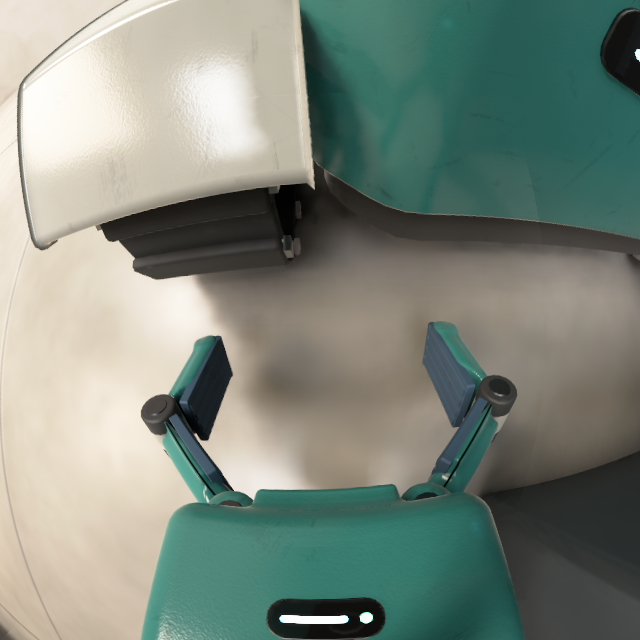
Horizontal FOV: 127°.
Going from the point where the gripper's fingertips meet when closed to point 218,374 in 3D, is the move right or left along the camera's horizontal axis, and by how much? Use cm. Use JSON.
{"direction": "left", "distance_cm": 4.9}

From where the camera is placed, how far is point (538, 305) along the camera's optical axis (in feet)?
0.536

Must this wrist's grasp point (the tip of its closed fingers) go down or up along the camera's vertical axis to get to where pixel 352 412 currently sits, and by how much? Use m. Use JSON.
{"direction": "down", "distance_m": 0.037}

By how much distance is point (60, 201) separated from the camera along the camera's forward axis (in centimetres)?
6.2

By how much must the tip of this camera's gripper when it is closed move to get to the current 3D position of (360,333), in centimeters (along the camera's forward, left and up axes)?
(2.9, -2.1, 0.6)

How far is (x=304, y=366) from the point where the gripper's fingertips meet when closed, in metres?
0.031

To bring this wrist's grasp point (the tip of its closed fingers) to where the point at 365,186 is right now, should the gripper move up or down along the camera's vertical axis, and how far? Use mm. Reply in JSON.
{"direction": "up", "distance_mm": 60}

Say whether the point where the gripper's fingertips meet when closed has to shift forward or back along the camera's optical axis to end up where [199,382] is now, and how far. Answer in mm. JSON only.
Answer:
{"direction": "back", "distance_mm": 31}

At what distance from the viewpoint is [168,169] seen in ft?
0.201

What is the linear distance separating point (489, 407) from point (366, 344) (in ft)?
0.292

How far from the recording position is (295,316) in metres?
0.170

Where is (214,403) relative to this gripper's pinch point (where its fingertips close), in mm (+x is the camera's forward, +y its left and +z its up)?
(-19, 49, -22)

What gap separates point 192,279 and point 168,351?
0.050m

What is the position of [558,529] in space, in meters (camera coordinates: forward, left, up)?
(0.067, -0.099, -0.087)

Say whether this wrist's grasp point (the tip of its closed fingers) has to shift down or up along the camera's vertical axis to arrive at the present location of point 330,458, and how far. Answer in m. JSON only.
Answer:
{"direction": "down", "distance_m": 0.063}

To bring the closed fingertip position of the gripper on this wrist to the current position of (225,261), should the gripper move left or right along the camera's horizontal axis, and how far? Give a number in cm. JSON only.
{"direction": "left", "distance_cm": 4.4}

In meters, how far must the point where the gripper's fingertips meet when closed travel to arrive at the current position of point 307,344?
0.031

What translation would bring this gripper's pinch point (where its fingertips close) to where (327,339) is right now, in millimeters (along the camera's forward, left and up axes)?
(30, -2, 3)

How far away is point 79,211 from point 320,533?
107mm

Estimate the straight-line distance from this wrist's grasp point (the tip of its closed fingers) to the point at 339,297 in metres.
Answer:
0.046
